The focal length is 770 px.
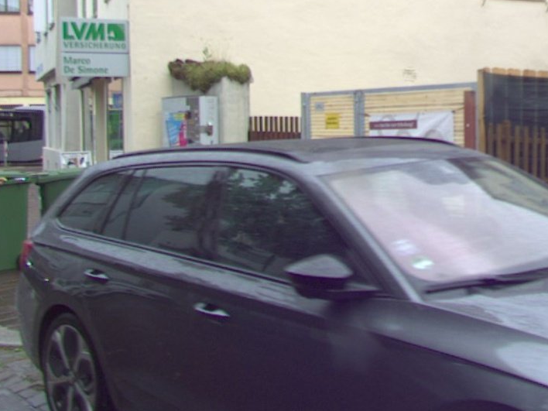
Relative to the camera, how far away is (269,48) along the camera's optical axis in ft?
42.3

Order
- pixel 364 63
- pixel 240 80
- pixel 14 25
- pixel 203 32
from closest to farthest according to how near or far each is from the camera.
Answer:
pixel 240 80, pixel 203 32, pixel 364 63, pixel 14 25

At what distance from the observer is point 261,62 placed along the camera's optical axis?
507 inches

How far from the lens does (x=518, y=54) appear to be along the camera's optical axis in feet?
46.7

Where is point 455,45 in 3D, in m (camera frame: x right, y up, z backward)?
(3.33, 2.87, -13.81)

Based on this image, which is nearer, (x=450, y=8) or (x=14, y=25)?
(x=450, y=8)

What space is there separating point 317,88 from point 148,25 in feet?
9.44

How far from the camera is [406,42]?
1353 cm

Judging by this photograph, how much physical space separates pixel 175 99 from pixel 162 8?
4.97ft

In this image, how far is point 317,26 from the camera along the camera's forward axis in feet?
42.9

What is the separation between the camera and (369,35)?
43.8 feet

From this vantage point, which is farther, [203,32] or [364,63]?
[364,63]

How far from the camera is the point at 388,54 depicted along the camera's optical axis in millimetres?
13465

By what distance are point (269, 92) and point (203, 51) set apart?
4.07 ft

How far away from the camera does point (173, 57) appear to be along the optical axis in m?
12.5

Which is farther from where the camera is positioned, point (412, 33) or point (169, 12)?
point (412, 33)

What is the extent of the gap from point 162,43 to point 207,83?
3.97 ft

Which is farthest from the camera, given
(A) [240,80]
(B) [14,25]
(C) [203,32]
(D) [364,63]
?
(B) [14,25]

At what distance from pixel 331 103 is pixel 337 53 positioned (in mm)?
2814

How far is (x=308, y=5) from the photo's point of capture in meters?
13.0

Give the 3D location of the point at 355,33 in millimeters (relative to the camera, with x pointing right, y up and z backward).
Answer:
(1407, 2908, -13278)

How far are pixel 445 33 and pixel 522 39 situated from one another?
1749 mm

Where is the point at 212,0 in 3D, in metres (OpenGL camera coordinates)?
(-0.96, 3.19, -12.55)
